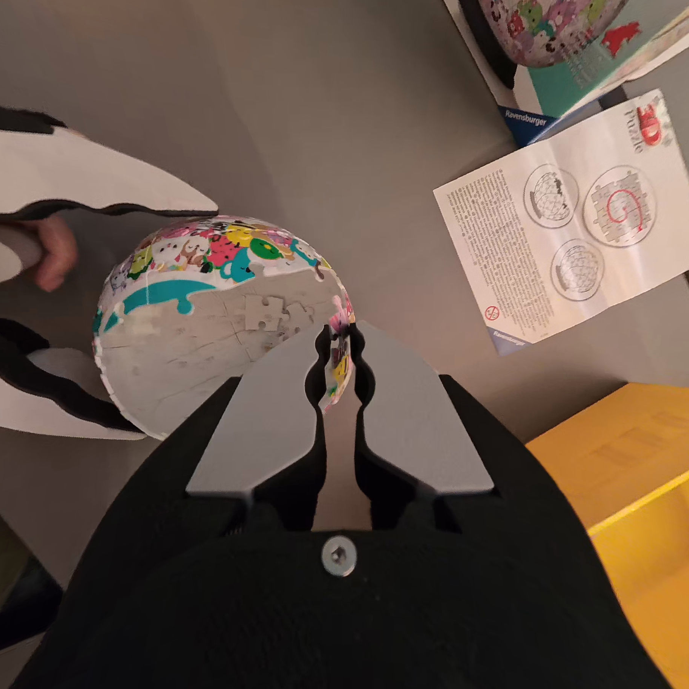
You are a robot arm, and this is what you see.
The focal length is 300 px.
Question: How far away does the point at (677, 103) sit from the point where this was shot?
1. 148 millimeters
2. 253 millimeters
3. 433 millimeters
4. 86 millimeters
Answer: 2. 253 millimeters

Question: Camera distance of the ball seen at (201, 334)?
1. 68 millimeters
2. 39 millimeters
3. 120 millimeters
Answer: 3. 120 millimeters

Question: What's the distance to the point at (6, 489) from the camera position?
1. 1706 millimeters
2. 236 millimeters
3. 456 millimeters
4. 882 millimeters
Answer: 2. 236 millimeters

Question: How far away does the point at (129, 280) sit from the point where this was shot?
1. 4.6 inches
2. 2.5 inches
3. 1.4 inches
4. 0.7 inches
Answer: 1. 4.6 inches

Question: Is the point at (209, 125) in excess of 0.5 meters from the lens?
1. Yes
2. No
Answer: 2. No

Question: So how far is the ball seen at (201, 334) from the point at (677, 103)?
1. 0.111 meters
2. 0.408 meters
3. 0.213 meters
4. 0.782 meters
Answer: 2. 0.408 meters

